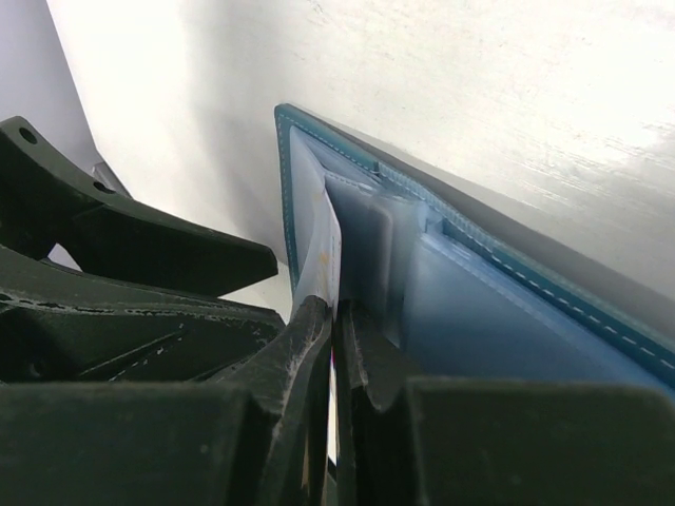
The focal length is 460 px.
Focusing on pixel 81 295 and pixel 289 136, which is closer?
pixel 81 295

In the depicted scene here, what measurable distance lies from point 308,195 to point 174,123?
0.162 m

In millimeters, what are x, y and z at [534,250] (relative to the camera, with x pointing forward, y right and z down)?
(103, 45, -1)

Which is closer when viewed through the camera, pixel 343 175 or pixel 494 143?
pixel 494 143

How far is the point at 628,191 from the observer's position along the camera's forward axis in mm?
82

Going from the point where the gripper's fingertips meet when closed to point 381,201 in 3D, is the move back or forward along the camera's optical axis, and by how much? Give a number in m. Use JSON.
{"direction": "back", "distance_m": 0.030}

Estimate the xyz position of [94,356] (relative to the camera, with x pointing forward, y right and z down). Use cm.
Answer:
(15.2, -8.1, 3.5)

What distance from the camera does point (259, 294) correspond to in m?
0.259

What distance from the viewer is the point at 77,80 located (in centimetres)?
47.3

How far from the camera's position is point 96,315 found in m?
0.146

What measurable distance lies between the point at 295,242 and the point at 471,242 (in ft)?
0.298

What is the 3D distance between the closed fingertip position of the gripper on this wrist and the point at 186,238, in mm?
85

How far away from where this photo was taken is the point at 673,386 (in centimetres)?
8.1

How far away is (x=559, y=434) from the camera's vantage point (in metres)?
0.031

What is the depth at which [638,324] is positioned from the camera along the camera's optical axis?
0.276 ft

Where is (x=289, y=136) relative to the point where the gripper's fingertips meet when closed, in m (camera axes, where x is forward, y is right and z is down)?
(0.013, -0.016, -0.059)

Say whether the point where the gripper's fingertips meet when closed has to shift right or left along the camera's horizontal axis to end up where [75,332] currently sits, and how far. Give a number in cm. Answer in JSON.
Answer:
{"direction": "left", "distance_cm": 8.3}

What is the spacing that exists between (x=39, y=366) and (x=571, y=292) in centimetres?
15.6

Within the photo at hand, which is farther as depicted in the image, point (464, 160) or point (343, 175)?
point (343, 175)

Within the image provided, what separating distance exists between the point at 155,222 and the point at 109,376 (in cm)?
6.7

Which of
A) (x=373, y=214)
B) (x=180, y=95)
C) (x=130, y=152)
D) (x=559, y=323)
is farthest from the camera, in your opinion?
(x=130, y=152)

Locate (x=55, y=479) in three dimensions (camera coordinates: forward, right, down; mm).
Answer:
(30, -19, 15)

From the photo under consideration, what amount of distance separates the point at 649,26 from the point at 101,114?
0.477 metres

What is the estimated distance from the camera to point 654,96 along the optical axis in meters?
0.073

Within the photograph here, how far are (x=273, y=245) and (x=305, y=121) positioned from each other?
84mm

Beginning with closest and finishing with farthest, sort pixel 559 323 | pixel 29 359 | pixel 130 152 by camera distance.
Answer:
1. pixel 559 323
2. pixel 29 359
3. pixel 130 152

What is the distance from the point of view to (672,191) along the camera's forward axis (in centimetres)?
7.6
